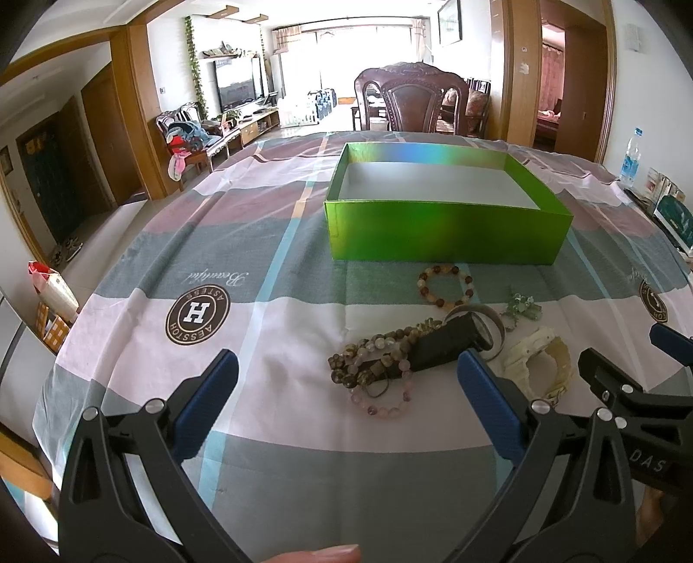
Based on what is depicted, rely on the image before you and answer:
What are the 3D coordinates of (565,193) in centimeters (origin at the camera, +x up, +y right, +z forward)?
(16.4, 44.0, 38.2)

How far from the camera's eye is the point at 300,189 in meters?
0.44

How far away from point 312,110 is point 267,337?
196.16 inches

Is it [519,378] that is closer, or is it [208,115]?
[519,378]

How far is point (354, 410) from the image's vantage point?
0.564ft

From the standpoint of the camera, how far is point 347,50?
390.0 centimetres

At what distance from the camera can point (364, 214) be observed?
0.25 metres

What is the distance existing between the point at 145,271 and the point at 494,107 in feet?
8.63

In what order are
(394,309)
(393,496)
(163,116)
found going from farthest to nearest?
1. (163,116)
2. (394,309)
3. (393,496)

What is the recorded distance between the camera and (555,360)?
0.565 ft

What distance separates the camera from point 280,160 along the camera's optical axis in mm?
558

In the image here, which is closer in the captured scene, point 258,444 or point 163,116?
point 258,444

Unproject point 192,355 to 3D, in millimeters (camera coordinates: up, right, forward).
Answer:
(-75, -144, 211)

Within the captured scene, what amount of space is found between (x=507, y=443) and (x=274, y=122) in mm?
5256

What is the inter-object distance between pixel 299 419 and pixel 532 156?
0.83 meters

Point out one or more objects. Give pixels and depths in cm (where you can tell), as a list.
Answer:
- carved wooden chair [412,100]: 85.1 cm
- open green box [446,232]: 24.9 cm
- green charm [522,308]: 22.0 cm
- black watch [455,342]: 16.9 cm
- white watch [537,360]: 17.9 cm
- amber bead bracelet [445,285]

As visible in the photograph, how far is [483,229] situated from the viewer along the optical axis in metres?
0.24

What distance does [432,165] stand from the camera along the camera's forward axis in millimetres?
393
